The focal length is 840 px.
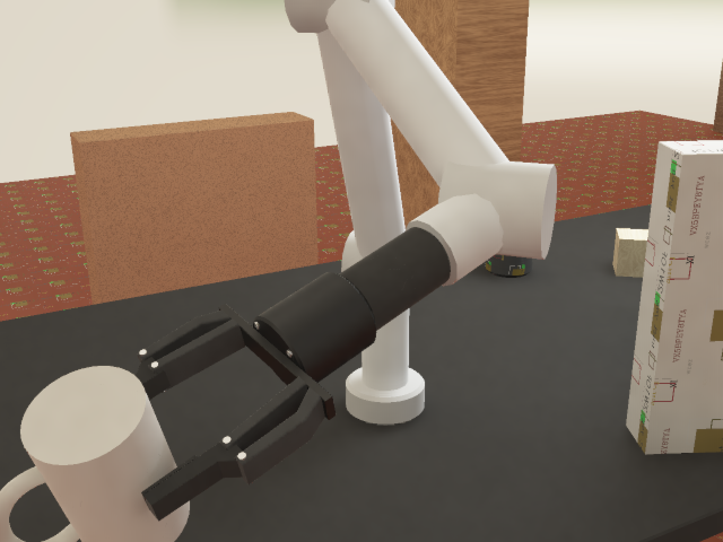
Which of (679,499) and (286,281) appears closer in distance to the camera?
(679,499)

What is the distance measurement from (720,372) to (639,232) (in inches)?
22.09

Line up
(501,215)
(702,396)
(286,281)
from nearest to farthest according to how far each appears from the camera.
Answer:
(501,215), (702,396), (286,281)

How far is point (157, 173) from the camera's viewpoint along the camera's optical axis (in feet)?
8.865

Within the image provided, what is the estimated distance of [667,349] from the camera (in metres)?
0.820

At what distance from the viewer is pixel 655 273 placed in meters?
0.821

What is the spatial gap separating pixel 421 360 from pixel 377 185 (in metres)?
0.339

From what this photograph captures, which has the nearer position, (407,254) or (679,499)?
(407,254)

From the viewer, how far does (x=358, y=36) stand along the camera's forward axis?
2.160 feet

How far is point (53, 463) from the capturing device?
0.419 meters

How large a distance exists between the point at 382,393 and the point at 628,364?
1.128 ft

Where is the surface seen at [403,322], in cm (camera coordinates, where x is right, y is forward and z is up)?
(4.6, 90.5, -5.6)

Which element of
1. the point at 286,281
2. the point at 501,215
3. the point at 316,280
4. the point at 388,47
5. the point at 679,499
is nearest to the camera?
the point at 316,280

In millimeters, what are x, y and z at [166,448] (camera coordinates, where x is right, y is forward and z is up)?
(-110, 473, -101)

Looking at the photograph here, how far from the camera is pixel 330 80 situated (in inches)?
29.06

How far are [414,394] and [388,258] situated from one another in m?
0.397

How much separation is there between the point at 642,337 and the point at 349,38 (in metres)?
0.438

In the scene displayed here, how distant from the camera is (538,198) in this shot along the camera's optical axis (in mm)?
574

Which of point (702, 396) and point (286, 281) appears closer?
point (702, 396)

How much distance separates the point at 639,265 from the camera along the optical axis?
4.382 ft

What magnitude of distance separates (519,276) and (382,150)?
62.1 cm

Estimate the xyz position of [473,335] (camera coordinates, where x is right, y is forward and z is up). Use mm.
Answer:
(153, 1139, -89)

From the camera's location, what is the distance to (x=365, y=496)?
80.0 cm
